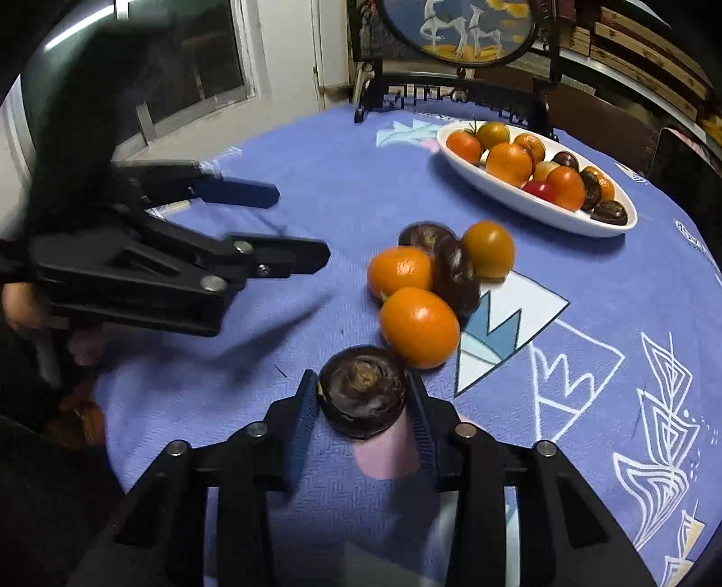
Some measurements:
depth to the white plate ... 16.5 centimeters
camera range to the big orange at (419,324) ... 11.8 centimeters
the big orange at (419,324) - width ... 3.9 centimeters
